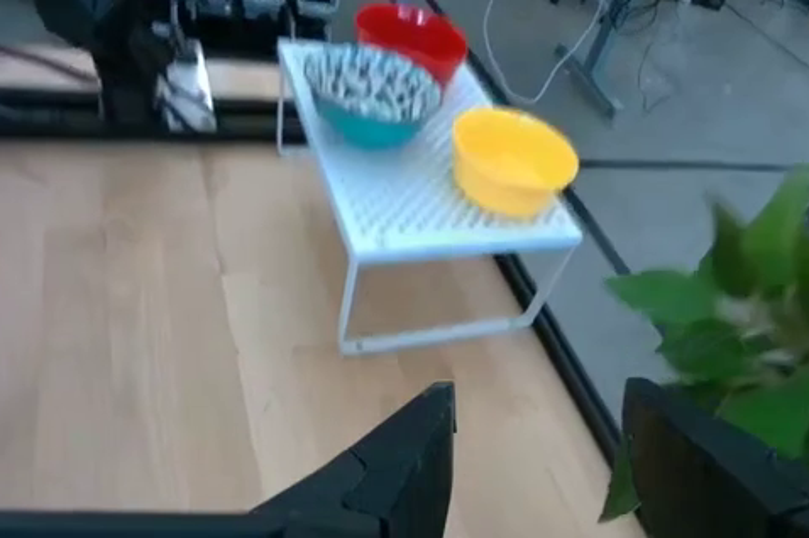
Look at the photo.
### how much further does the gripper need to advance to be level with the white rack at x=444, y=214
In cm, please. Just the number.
37.8

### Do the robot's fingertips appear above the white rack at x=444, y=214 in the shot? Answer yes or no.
no

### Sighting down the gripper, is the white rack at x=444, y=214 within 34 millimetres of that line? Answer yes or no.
no

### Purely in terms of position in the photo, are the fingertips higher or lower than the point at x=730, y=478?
higher

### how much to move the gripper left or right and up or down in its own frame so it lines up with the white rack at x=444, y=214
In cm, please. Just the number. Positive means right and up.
[-4.4, -3.5]

